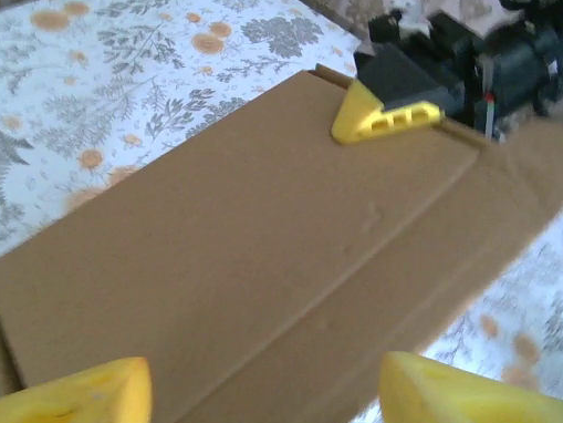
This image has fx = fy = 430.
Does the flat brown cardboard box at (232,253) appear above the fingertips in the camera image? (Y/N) Y
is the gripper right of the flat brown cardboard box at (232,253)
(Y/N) Y
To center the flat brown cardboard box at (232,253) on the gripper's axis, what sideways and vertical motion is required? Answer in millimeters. left by 15 millimeters and down by 45 millimeters
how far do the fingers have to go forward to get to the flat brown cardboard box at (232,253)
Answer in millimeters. 130 millimeters
